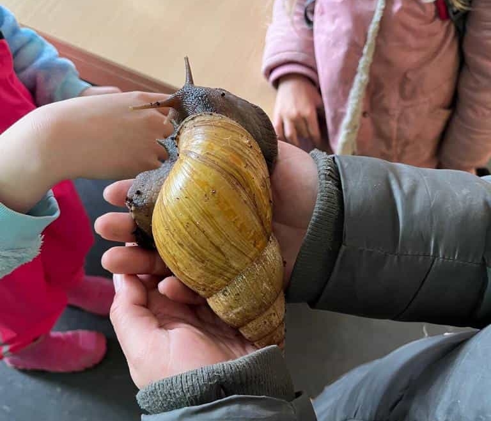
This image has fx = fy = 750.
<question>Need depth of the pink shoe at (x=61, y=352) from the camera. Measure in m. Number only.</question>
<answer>0.890</answer>
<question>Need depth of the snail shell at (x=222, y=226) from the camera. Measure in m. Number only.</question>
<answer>0.526</answer>
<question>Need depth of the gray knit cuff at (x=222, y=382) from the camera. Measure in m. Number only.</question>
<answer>0.494</answer>
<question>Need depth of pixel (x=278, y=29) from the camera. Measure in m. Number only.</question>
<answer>0.808</answer>
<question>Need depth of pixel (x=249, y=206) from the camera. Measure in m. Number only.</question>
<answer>0.535</answer>
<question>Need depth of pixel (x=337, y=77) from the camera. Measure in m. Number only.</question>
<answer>0.774</answer>
